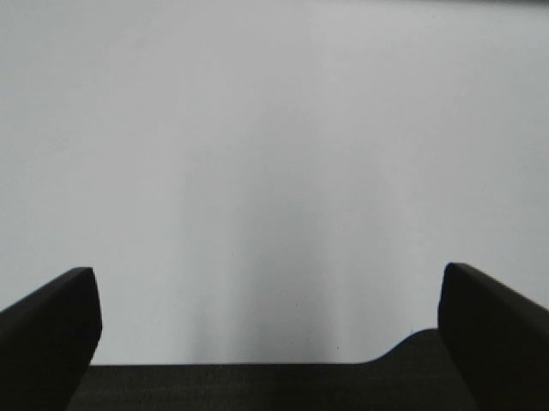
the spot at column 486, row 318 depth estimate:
3.9 in.
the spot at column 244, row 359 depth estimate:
11.6 in.
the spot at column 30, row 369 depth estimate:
3.5 in.
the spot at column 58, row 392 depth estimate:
3.9 in.
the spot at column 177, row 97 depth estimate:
14.1 in.
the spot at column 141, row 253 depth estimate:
12.5 in.
